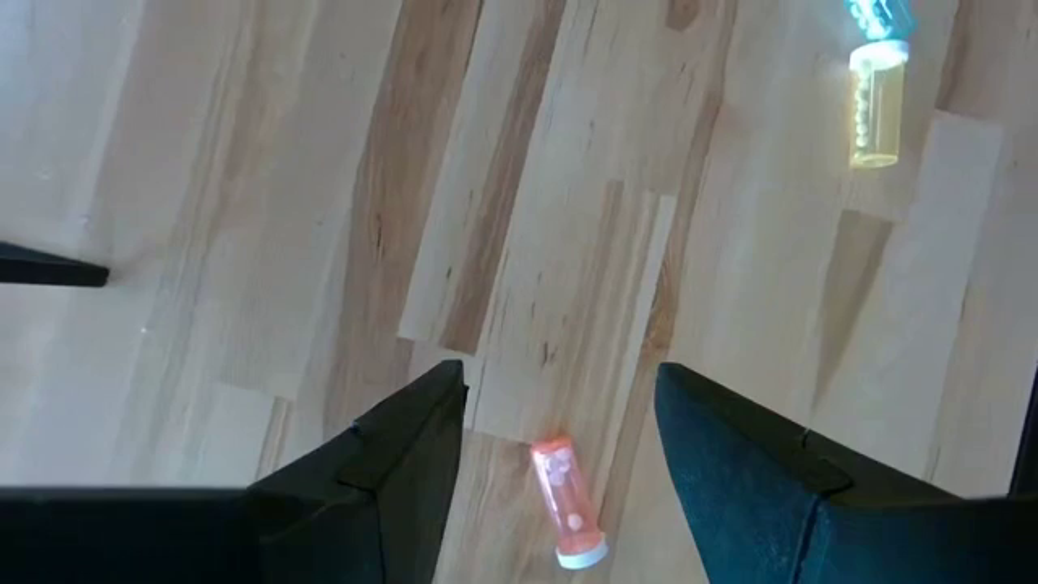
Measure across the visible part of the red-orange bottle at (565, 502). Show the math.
Real size ≈ 2.3 cm
Opposite edges: (547, 508), (587, 497)
Size in pixels = √((587 − 547)² + (508 − 497)²) = 41 px
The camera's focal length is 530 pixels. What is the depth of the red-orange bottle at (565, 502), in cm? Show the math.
Depth = focal length × real size ÷ size in pixels = 530 × 2.3 ÷ 41 = 29.7 cm
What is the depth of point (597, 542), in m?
0.28
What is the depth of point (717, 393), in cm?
9.0
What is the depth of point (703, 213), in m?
0.30
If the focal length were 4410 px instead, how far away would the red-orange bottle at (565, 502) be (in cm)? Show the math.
Depth = focal length × real size ÷ size in pixels = 4410 × 2.3 ÷ 41 = 247.4 cm
